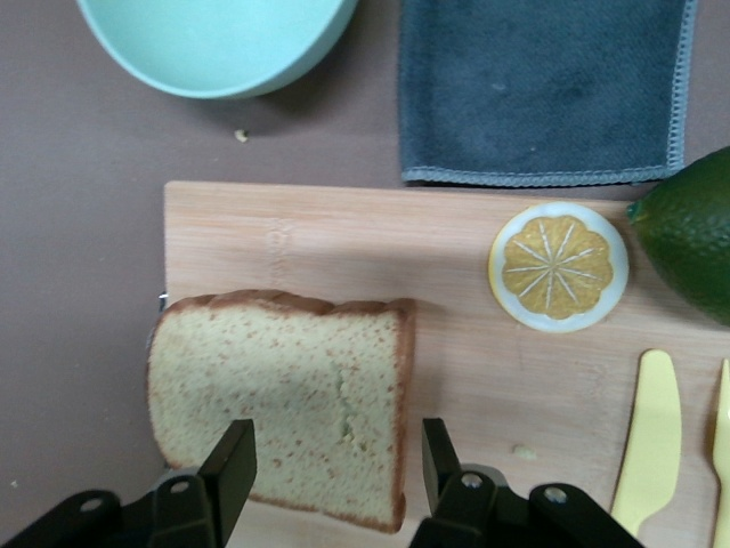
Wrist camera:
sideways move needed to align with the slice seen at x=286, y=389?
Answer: Left by 0.029 m
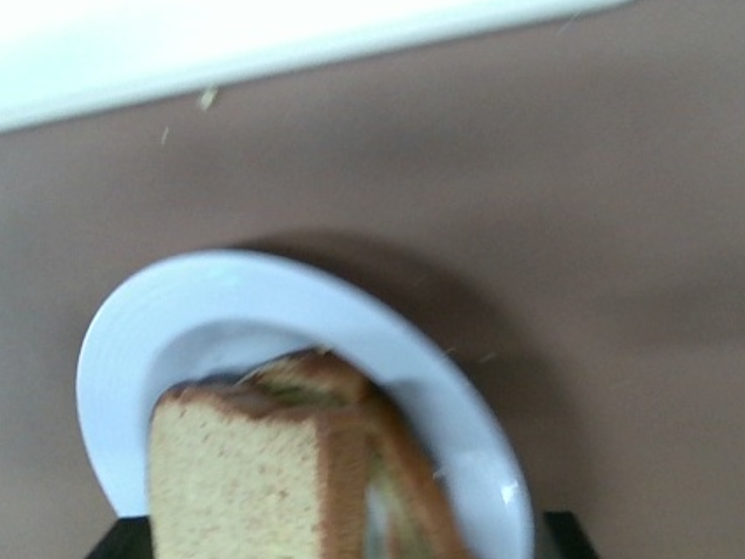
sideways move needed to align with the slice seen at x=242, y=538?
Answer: Left by 0.046 m
